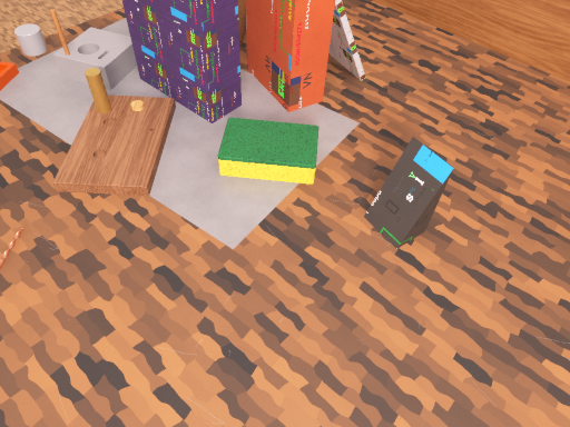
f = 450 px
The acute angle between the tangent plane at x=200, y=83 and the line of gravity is 0°.
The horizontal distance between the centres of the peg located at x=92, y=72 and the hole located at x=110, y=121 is 1 inch.
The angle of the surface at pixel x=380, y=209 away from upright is 24°.
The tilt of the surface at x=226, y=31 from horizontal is 90°.
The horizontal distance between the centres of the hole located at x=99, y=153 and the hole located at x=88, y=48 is 8 inches.
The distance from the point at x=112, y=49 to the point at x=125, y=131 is 6 inches.
